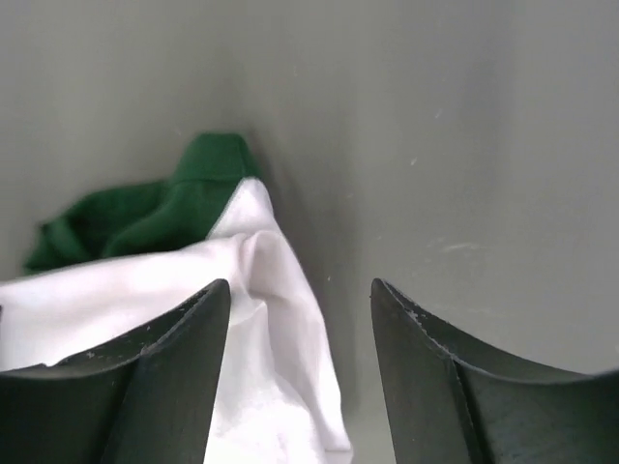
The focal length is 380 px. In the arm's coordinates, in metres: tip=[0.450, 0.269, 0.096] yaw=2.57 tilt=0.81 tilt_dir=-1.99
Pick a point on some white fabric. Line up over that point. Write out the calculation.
White fabric: pixel (276, 415)
Spot straight below the gripper: (321, 260)
Offset right in the image ≈ -0.014 m
Offset up in the image ≈ -0.067 m
Image right, in the arm's axes = (cos(yaw), sin(yaw)) = (cos(2.57), sin(2.57)) = (-0.841, 0.541)
Image up, in the arm's axes = (-sin(yaw), cos(yaw)) = (-0.541, -0.841)
Move = offset right * image right + offset up * image up = -0.014 * (-0.841, 0.541) + (-0.067) * (-0.541, -0.841) = (0.048, 0.049) m
Target = tip + move = (0.450, 0.269) + (0.048, 0.049) = (0.498, 0.318) m
Distance to move = sqrt(0.048^2 + 0.049^2) = 0.069 m
Lined up already (within 0.02 m)? 0.069 >= 0.02, so no
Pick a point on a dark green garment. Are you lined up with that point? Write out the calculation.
Dark green garment: pixel (168, 215)
Spot straight below the gripper: (321, 260)
Offset right in the image ≈ -0.075 m
Offset up in the image ≈ 0.026 m
Image right, in the arm's axes = (cos(yaw), sin(yaw)) = (cos(2.57), sin(2.57)) = (-0.841, 0.541)
Image up, in the arm's axes = (-sin(yaw), cos(yaw)) = (-0.541, -0.841)
Move = offset right * image right + offset up * image up = -0.075 * (-0.841, 0.541) + 0.026 * (-0.541, -0.841) = (0.049, -0.062) m
Target = tip + move = (0.450, 0.269) + (0.049, -0.062) = (0.499, 0.207) m
Distance to move = sqrt(0.049^2 + (-0.062)^2) = 0.079 m
Lined up (within 0.02 m)? 0.079 >= 0.02, so no
